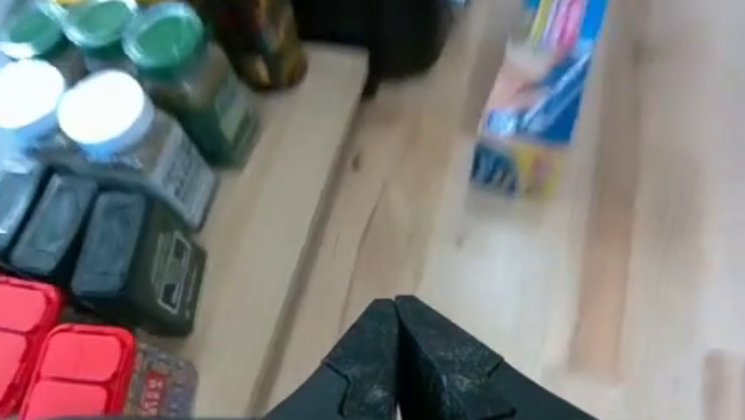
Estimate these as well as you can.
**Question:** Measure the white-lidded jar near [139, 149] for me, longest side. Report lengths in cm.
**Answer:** My estimate is 11.0 cm.

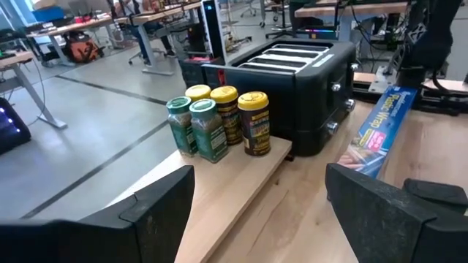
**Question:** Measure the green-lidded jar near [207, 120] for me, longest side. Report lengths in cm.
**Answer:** My estimate is 11.6 cm.

